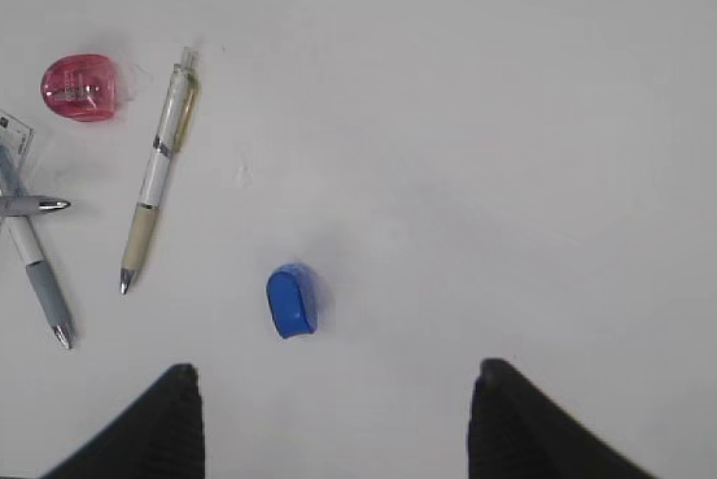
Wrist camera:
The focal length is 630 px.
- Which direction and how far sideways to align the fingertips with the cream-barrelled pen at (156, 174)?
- 9.8 cm left.
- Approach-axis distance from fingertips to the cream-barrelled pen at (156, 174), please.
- Something like 26.0 cm.
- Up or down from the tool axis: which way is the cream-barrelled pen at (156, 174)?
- It's down in the gripper's frame.
